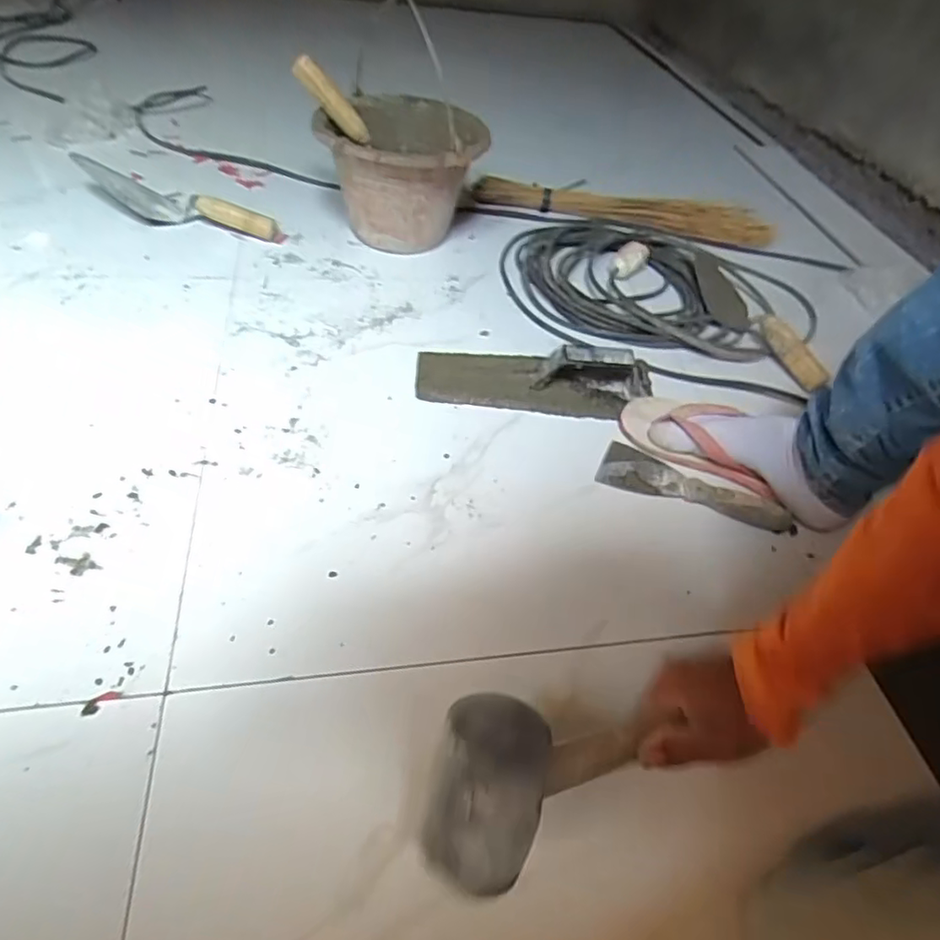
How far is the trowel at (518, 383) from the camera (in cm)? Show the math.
Opposite edges: (416, 366), (651, 387)
Actual span ≈ 29.0 cm
Span in pixels = √((651 - 416)² + (387 - 366)²) = 236 px
Focal length ≈ 610 px
Depth = focal length × actual span / span in pixels = 610 × 29.0 / 236 = 75.0 cm
